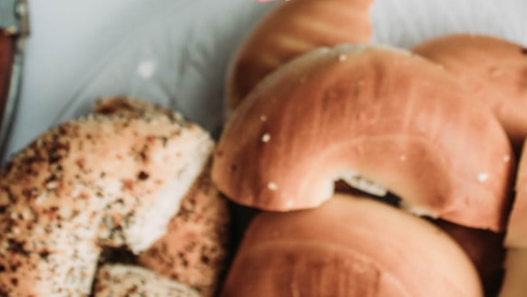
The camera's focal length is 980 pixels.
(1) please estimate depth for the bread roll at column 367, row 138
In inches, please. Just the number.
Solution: 15.3
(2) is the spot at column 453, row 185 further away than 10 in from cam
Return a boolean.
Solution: True
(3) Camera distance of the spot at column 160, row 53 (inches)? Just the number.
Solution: 18.4
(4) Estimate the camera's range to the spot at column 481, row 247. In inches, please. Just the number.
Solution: 16.5
